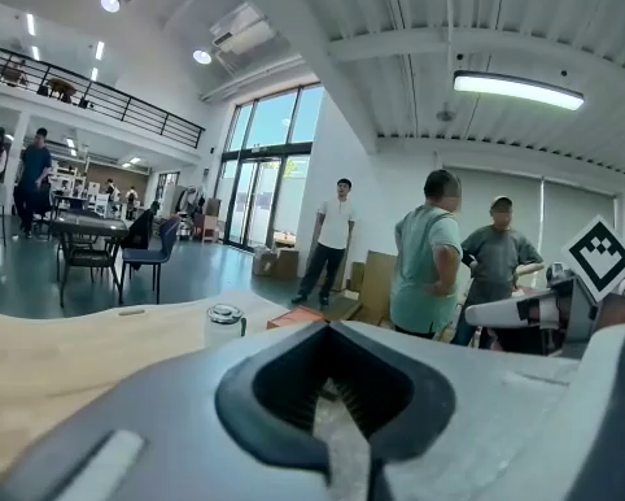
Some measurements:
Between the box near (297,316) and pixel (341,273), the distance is 7.4 feet.
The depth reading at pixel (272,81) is 12.5 feet.
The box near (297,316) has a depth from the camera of 3.0 feet.
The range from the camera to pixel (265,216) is 14.1 feet.
